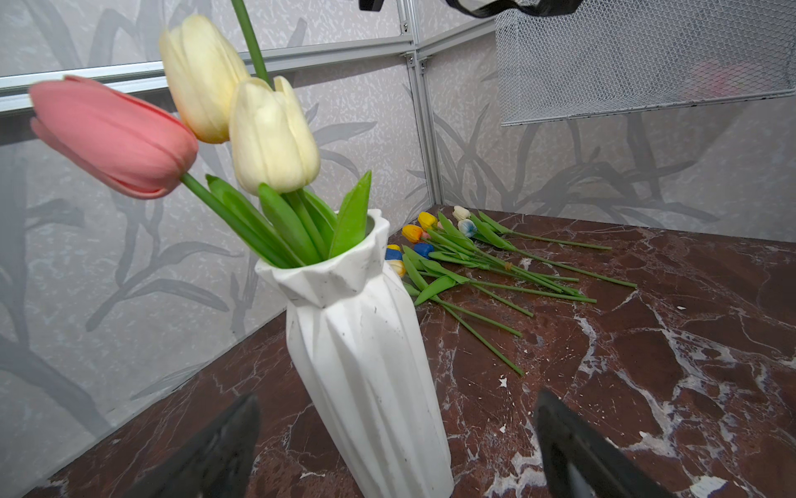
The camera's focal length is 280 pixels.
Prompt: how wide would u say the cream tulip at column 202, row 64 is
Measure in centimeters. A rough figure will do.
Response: About 3 cm

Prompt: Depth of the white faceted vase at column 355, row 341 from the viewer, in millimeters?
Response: About 141 mm

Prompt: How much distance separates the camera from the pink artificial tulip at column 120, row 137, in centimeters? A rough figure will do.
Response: About 10 cm

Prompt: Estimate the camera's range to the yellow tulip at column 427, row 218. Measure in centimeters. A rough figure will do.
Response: About 60 cm

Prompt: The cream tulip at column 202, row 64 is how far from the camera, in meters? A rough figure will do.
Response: About 0.11 m

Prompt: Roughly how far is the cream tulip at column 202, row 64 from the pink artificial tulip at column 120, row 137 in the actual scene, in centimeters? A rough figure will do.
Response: About 4 cm

